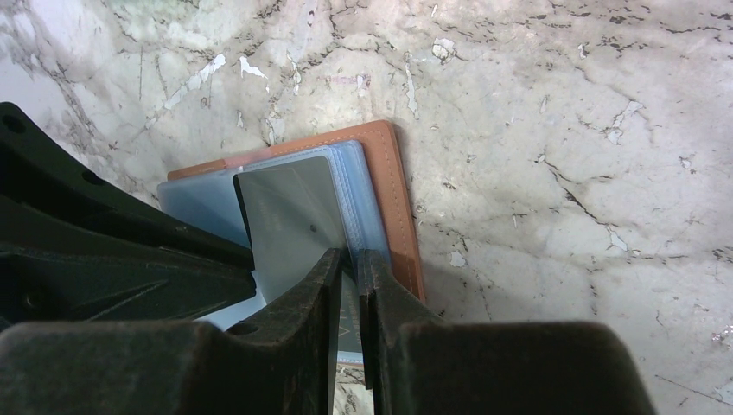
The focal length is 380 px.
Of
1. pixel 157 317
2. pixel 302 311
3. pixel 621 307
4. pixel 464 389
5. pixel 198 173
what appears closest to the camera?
pixel 464 389

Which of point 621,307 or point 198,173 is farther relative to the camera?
point 198,173

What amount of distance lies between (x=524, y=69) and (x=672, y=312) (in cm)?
8.2

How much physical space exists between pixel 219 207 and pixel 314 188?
0.062 m

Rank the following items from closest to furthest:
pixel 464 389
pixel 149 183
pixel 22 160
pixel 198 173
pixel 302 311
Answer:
pixel 464 389 → pixel 302 311 → pixel 22 160 → pixel 198 173 → pixel 149 183

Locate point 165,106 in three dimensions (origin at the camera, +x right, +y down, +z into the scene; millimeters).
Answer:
(-122, -62, 222)

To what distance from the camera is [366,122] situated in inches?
5.75

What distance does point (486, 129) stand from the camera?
0.123 metres

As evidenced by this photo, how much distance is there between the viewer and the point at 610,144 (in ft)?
0.346

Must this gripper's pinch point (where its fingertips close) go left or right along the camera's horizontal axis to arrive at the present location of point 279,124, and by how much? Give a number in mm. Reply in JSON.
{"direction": "left", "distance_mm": 35}

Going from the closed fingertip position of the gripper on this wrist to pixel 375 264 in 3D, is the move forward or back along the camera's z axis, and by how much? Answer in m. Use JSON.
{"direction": "back", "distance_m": 0.029}

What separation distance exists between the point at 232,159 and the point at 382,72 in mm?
95

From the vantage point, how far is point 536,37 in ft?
0.362

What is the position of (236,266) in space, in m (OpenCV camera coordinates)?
(-0.064, 0.027, 0.179)

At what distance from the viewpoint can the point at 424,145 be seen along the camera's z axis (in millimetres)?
136

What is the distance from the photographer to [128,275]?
14.5 cm

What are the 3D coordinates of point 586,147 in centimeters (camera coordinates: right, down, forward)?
(6.3, -1.8, 10.9)

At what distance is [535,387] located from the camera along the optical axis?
3.0 centimetres

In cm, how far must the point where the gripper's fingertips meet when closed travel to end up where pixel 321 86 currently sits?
7.1

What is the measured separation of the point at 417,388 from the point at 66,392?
0.028m

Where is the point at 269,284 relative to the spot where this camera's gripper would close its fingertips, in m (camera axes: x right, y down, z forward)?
(-0.041, 0.017, 0.031)

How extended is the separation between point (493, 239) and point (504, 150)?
3.0 cm

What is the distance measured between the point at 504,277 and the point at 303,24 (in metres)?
0.128

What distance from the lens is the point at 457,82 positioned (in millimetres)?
126

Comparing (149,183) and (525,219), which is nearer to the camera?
(525,219)

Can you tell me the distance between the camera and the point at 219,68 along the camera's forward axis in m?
0.189

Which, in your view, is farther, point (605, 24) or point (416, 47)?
point (416, 47)
